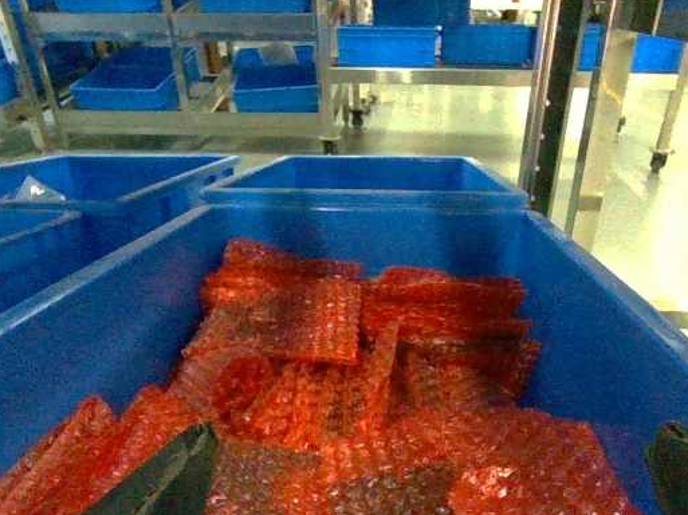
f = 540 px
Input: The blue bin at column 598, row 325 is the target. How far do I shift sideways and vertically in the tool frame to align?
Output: Right 4.9 in / down 4.0 in.
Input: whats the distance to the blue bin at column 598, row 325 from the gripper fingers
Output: 10.5 in.
